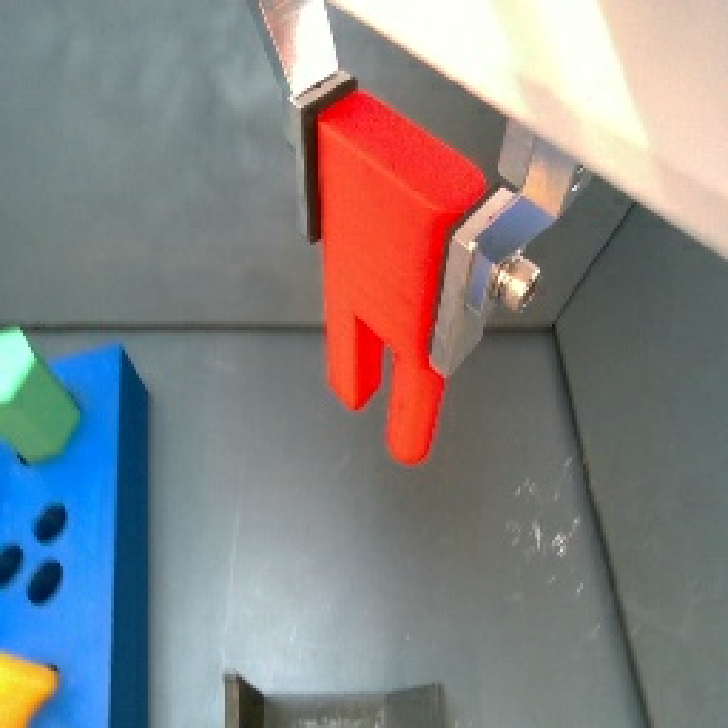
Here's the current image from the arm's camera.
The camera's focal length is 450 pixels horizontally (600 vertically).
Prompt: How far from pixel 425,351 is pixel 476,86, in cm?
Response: 7 centimetres

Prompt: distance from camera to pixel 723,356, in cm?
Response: 27 centimetres

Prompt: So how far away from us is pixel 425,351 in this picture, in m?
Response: 0.14 metres

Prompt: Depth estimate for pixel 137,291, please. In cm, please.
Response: 37 centimetres

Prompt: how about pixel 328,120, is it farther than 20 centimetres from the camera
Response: no

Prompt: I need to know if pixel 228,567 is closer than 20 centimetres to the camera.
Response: no

